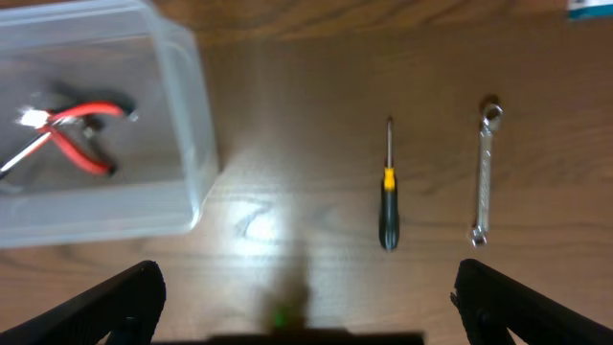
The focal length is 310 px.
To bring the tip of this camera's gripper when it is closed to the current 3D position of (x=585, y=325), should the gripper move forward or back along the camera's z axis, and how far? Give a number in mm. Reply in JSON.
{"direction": "back", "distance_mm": 37}

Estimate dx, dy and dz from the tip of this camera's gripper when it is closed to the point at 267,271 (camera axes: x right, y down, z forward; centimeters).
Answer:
(-4.6, 9.4, 30.3)

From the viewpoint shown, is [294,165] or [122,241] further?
[122,241]

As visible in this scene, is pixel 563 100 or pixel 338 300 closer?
pixel 563 100

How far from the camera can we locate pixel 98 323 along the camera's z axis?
0.067 metres

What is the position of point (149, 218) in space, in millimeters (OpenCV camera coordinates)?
(-190, 58, 383)

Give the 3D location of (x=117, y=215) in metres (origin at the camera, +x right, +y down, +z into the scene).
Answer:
(-0.232, 0.055, 0.384)

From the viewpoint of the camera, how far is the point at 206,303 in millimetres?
418

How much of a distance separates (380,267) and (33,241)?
451 mm

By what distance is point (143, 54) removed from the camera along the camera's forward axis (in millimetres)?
323

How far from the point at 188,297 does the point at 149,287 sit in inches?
14.71

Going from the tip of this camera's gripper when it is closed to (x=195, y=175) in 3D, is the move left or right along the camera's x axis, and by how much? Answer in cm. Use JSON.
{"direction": "left", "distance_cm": 9.5}

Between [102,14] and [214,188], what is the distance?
19.7cm

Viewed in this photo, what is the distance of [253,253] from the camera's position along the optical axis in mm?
390

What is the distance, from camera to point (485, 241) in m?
0.366

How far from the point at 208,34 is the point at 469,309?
32.2 cm

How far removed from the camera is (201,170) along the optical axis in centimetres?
35.9

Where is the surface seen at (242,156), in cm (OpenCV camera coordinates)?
(-6.9, -1.6, 35.2)

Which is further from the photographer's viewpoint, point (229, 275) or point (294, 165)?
point (229, 275)

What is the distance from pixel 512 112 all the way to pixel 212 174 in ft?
1.093

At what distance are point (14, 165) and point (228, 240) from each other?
10.53 inches

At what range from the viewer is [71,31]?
0.320 m

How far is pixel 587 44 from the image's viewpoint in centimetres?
29.9

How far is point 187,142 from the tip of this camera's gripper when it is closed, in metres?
0.199

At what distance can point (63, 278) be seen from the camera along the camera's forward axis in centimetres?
41.8
